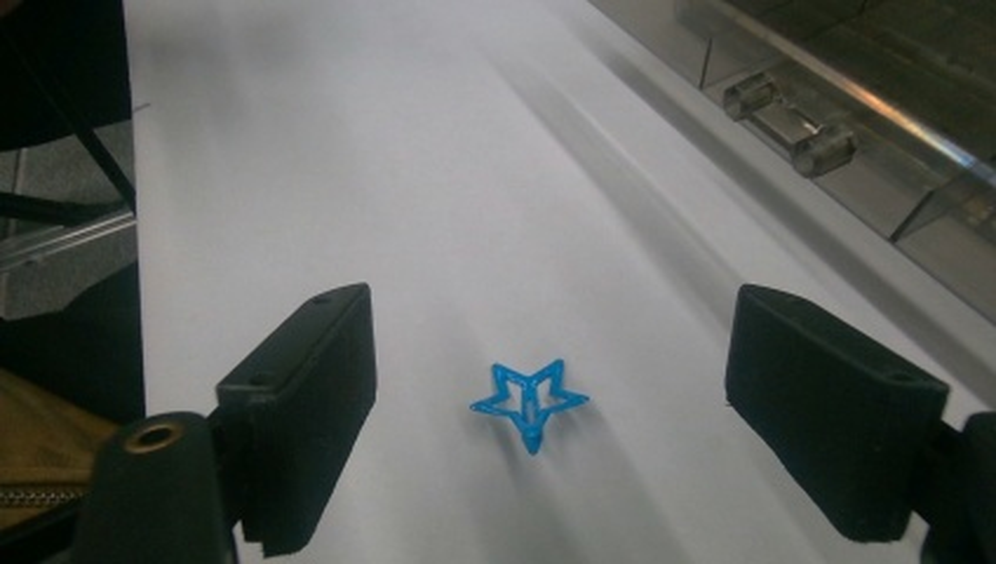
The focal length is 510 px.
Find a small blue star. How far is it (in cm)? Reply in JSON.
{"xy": [529, 417], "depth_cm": 14.1}
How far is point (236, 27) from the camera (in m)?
0.28
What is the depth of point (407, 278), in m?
0.17
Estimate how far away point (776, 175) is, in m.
0.18
